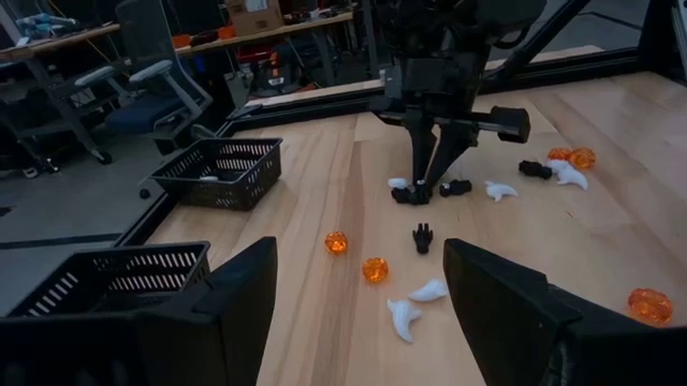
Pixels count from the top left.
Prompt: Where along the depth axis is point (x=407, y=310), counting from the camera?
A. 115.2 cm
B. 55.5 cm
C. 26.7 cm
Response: C. 26.7 cm

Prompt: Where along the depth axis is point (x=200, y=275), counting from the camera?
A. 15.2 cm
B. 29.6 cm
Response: B. 29.6 cm

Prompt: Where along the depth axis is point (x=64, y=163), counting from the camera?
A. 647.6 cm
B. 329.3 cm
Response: B. 329.3 cm

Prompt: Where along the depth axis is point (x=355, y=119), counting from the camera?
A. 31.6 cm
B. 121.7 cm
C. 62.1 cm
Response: C. 62.1 cm

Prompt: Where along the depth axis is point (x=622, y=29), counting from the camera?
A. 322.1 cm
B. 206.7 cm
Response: A. 322.1 cm

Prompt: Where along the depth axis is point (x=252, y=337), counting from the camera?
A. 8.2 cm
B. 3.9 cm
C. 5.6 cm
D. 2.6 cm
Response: A. 8.2 cm

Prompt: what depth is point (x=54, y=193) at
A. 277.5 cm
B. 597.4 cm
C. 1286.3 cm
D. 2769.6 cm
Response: A. 277.5 cm

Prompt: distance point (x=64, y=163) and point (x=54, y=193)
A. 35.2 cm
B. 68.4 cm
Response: B. 68.4 cm

